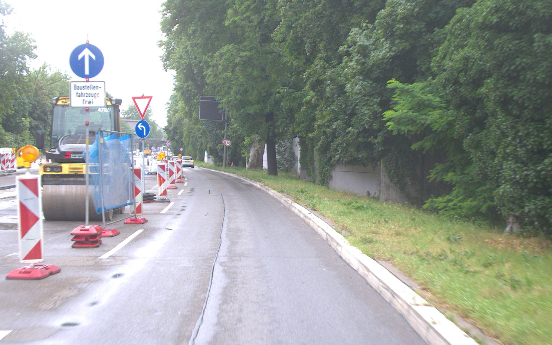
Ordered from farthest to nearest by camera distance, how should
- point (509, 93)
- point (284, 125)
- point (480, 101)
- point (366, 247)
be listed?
point (284, 125) → point (480, 101) → point (509, 93) → point (366, 247)

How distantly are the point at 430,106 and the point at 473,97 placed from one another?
3175 millimetres

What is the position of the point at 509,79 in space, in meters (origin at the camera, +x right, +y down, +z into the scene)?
(3.76, -1.48, 16.29)

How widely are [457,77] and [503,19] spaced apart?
5780 millimetres

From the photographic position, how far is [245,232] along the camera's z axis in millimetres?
19719

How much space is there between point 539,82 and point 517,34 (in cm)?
85

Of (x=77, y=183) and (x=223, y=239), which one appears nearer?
(x=223, y=239)

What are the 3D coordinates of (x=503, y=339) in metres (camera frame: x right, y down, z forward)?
(1.73, 1.26, 7.72)

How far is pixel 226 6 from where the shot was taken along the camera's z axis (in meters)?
62.7

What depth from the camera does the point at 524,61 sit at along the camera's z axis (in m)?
15.6

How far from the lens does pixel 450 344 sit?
7675 millimetres

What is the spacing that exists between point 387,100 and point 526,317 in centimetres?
1982

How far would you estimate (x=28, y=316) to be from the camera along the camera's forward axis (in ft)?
31.2

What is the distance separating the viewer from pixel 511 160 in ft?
58.9

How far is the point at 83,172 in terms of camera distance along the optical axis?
23.3 metres

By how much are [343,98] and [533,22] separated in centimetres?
1856

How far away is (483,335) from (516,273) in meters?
3.53

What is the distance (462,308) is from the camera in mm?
9058

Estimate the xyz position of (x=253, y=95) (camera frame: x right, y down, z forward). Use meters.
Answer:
(-1.51, -5.18, 68.47)

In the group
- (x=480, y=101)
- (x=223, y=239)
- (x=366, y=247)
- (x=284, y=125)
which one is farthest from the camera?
(x=284, y=125)

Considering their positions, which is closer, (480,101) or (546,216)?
(546,216)

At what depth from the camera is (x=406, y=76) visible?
89.2ft

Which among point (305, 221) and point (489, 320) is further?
point (305, 221)
